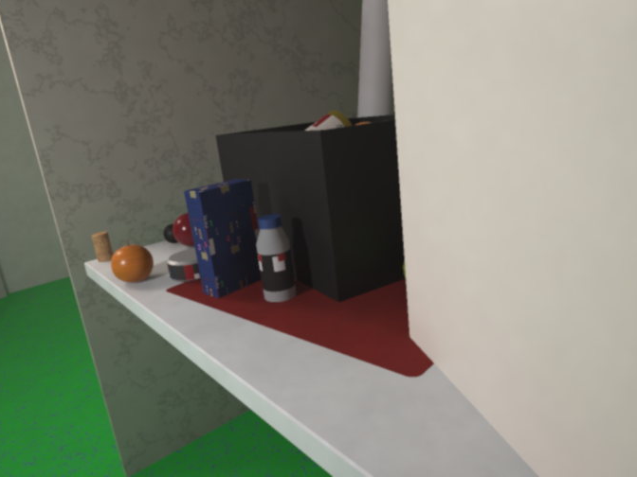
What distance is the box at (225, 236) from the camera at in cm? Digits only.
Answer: 65.6
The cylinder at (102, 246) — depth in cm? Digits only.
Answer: 91.1
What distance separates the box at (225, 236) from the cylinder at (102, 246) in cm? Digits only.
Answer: 39.2
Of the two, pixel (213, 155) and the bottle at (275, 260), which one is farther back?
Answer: pixel (213, 155)
